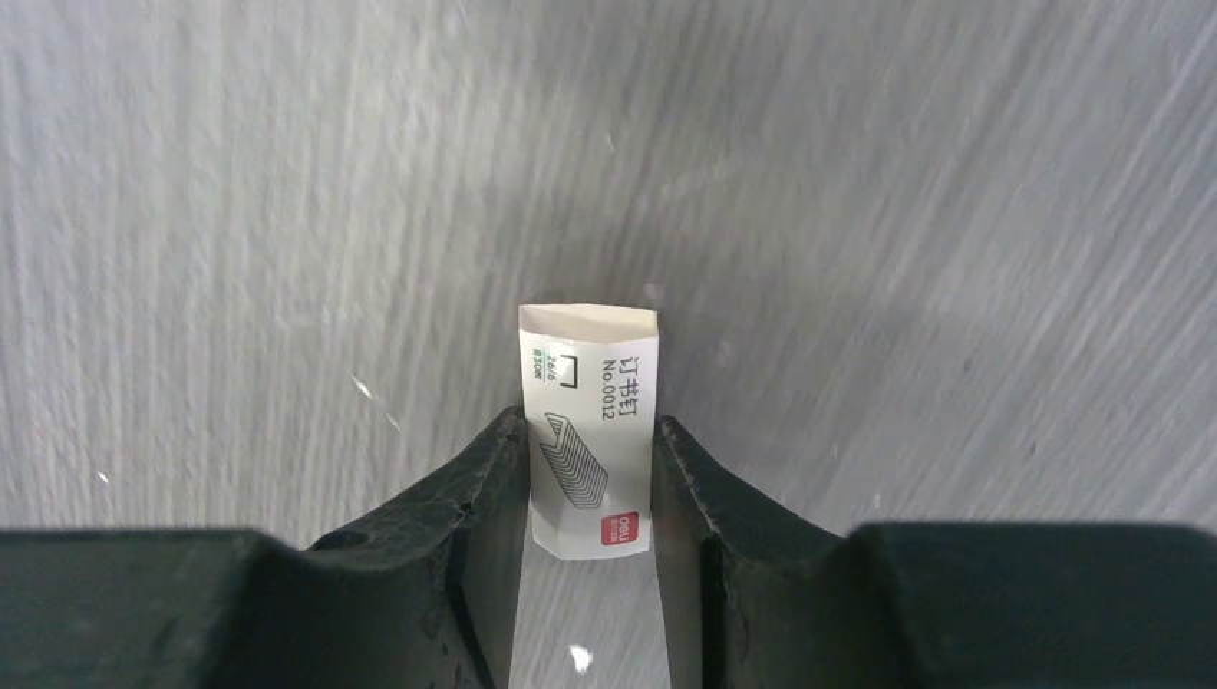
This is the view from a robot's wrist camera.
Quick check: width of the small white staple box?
2.6 centimetres
